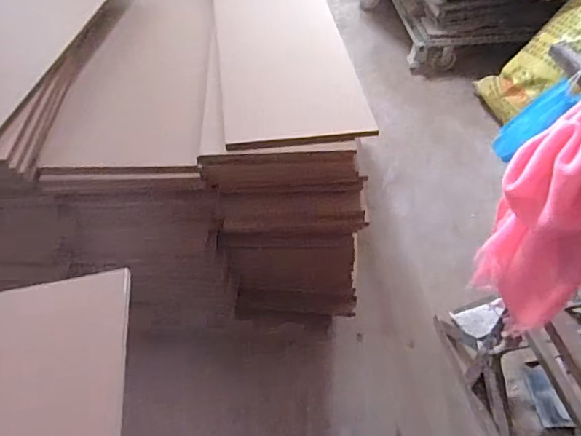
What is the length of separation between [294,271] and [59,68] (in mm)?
743

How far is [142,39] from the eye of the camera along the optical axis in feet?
4.337

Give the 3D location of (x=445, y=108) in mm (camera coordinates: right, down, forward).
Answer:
(692, -494, 2276)

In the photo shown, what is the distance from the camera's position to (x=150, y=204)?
1342 mm

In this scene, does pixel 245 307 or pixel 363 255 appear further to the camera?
pixel 363 255

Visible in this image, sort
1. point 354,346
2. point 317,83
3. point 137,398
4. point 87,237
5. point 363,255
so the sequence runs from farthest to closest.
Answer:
point 363,255, point 354,346, point 137,398, point 87,237, point 317,83

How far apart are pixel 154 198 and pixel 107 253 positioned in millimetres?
181

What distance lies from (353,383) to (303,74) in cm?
87.8

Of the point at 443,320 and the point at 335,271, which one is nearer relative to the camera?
the point at 335,271

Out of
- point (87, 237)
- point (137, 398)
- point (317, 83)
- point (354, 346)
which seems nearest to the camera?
point (317, 83)

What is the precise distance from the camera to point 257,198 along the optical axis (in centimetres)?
108.0

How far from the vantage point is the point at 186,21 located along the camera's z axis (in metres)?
1.413

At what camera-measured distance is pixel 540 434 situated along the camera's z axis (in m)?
1.365

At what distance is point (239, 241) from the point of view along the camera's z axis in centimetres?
116.8

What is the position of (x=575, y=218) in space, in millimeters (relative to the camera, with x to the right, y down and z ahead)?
(420, -1, 757)

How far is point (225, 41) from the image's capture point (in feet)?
4.050

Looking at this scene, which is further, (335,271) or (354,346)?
(354,346)

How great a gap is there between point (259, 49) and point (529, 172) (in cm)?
70.5

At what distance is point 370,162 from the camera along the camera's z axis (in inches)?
78.12

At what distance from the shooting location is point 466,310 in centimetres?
160.6

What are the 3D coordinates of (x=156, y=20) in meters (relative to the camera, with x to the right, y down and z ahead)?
(-0.366, -0.540, 1.382)

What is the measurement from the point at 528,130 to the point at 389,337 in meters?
0.852

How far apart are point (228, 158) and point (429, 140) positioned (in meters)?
1.367
